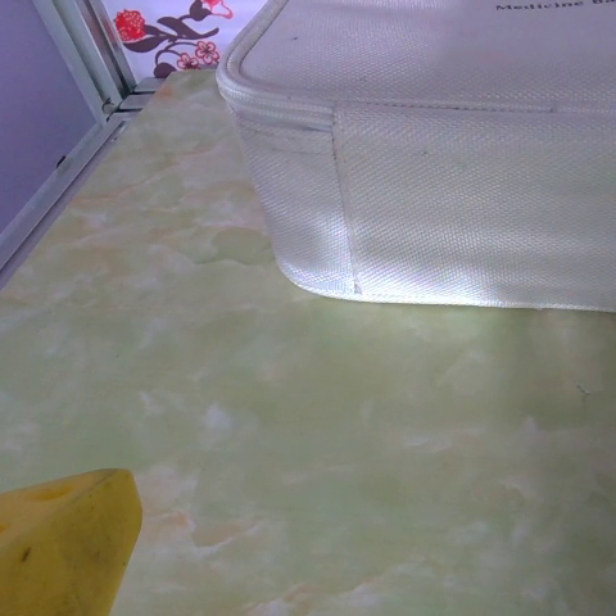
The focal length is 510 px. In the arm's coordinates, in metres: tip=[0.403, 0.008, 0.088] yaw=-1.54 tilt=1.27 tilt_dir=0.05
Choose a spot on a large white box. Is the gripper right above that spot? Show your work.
Large white box: at (524, 166)
Spot straight below the gripper: (403, 578)
Error right in the picture ≈ 0.042 m
Error up in the picture ≈ 0.102 m
Picture right, in the arm's axes = (cos(yaw), sin(yaw)) = (cos(-1.54), sin(-1.54)) = (0.031, -1.000)
Picture up, in the arm's axes = (-sin(yaw), cos(yaw)) = (1.000, 0.031)
Move = error right × picture right + error up × picture up = 0.042 × (0.031, -1.000) + 0.102 × (1.000, 0.031) = (0.103, -0.039) m
Goal = tip + move = (0.403, 0.008) + (0.103, -0.039) = (0.506, -0.031) m
Length of the move = √(0.103² + (-0.039)²) = 0.110 m
Lined up (within 0.02 m)? 0.110 ≥ 0.02, so no
